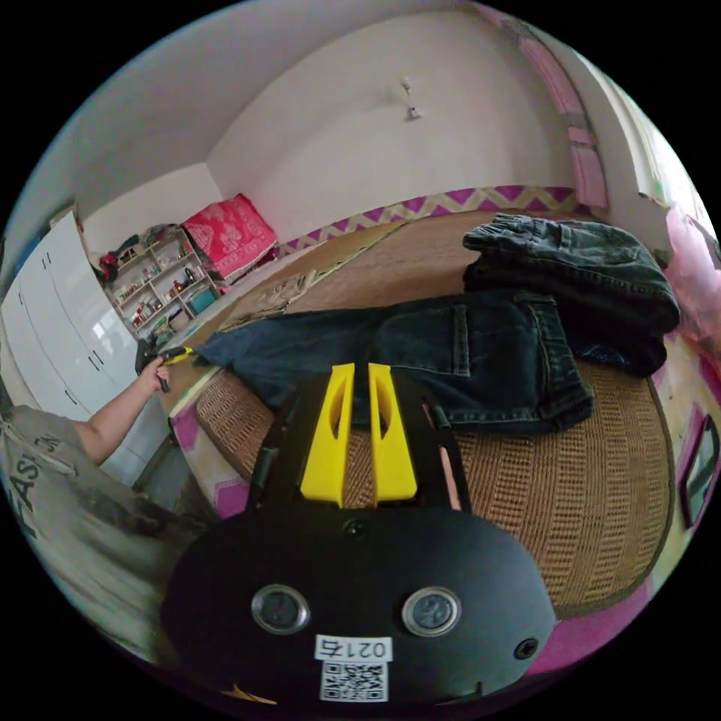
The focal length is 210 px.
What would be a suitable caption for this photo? A gripper reaches toward clothing laid out on a woven mat in a bedroom.
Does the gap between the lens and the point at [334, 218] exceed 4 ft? yes
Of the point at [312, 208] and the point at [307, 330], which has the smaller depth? That would be the point at [307, 330].
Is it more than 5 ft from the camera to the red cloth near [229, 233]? yes
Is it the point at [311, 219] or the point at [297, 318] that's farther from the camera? The point at [311, 219] is further away.
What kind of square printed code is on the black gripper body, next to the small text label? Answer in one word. QR
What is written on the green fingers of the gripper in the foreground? The gripper's fingers are yellow, not green, and no writing is visible on them.
